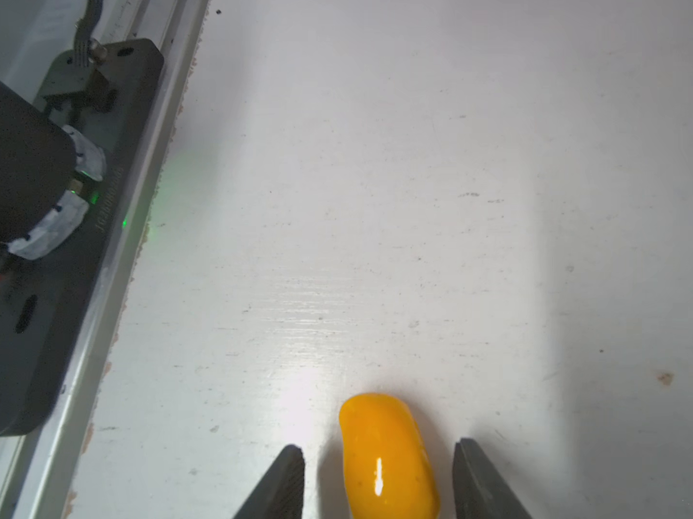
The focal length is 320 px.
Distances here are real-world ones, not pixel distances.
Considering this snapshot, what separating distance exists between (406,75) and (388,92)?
0.013 m

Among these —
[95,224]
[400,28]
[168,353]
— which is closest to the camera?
[168,353]

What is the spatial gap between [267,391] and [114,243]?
0.345ft

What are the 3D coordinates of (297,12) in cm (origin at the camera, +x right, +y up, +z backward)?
(-3.1, 14.6, -21.0)

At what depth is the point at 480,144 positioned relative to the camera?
14.8 cm

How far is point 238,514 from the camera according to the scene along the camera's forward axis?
65 millimetres

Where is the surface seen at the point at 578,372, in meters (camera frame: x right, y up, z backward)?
(0.076, -0.035, -0.106)

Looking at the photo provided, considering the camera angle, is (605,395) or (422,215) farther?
(422,215)

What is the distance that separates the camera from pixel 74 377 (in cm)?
13.2

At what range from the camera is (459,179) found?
0.467 feet

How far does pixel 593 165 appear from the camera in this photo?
0.445 ft

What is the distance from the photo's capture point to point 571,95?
5.96 inches

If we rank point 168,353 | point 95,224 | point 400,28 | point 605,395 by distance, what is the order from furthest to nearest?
point 400,28
point 95,224
point 168,353
point 605,395

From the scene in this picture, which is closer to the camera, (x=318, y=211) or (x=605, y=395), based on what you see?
(x=605, y=395)

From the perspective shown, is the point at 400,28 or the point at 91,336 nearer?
the point at 91,336

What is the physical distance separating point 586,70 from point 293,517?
20.5 centimetres

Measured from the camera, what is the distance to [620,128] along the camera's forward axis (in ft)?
0.463

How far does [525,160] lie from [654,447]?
10.3 cm

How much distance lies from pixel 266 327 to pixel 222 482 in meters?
0.052

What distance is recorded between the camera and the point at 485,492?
6.9 cm

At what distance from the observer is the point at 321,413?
11.3 centimetres

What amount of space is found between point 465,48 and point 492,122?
0.049 m

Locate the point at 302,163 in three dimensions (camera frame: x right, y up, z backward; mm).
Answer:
(-21, 43, -160)
